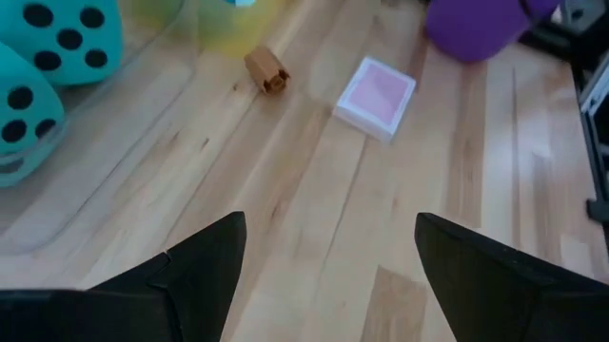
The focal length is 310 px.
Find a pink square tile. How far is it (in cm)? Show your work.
Location: (377, 95)
Endpoints: (359, 80), (399, 104)
Apparent size = sqrt((399 - 359)^2 + (104 - 80)^2) = 47 px
True size: about 5.0 cm
Depth = focal length * true size / apparent size = 310 * 5.0 / 47 = 33.0 cm
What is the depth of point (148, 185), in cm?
25.2
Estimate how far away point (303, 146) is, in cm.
30.3
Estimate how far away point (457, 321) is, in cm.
8.3
